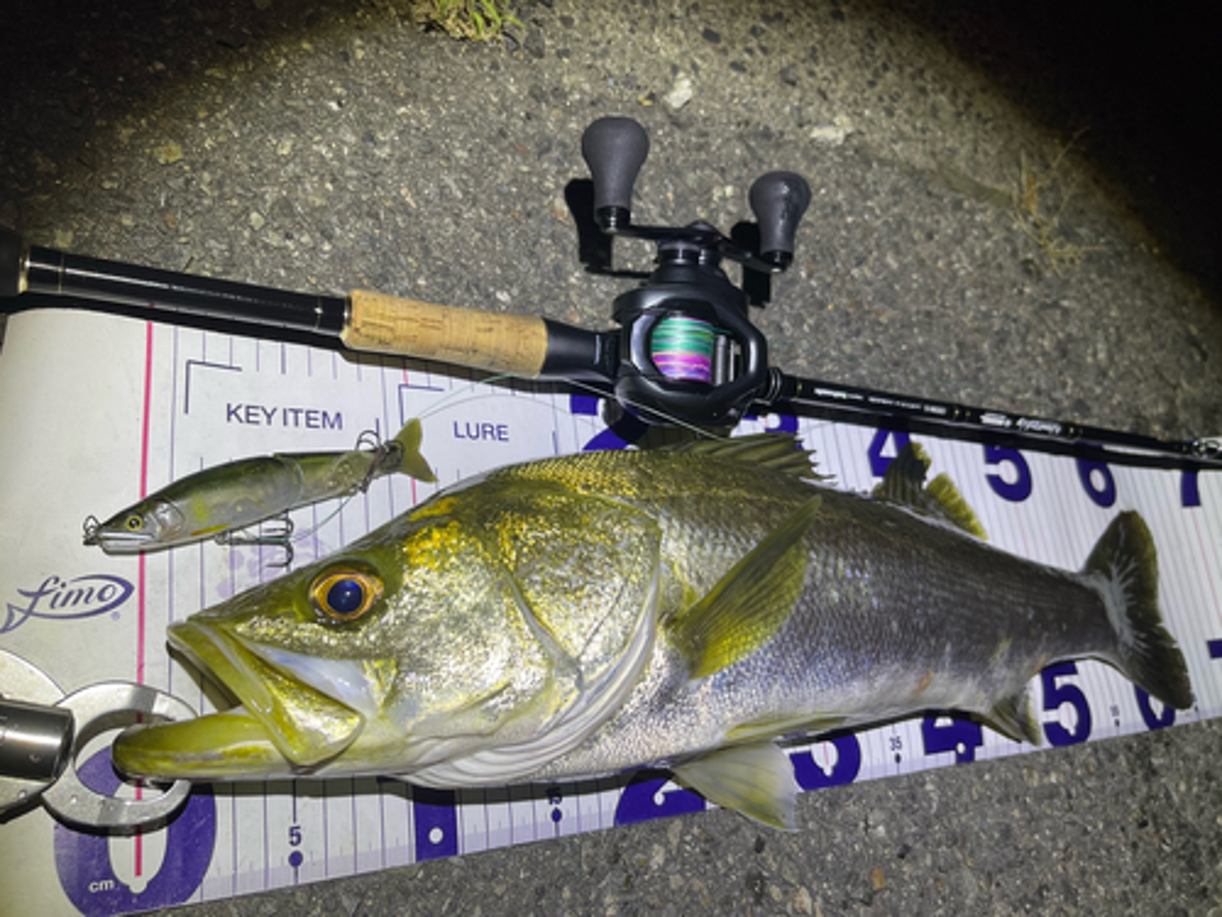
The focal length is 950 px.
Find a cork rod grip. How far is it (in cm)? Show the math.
Pixel: (446, 333)
Opposite edges: (350, 319), (546, 350)
Apparent span = √((546 - 350)² + (350 - 319)²) = 198 px
True span ≈ 8.5 cm
Distance from the camera = focal length × true span / apparent span = 950 × 8.5 / 198 = 40.8 cm
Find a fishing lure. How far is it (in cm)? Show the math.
Pixel: (255, 495)
Opposite edges: (86, 541), (419, 451)
Apparent span = √((419 - 86)² + (541 - 451)²) = 345 px
True span ≈ 13.3 cm
Distance from the camera = focal length × true span / apparent span = 950 × 13.3 / 345 = 36.6 cm
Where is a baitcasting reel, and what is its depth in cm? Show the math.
Pixel: (690, 292)
Opposite edges: (634, 121), (714, 424)
Apparent span = √((714 - 634)² + (424 - 121)²) = 313 px
True span ≈ 13.6 cm
Distance from the camera = focal length × true span / apparent span = 950 × 13.6 / 313 = 41.3 cm
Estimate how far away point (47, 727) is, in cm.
31.1
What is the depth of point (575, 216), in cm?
48.5
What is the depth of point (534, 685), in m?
0.313
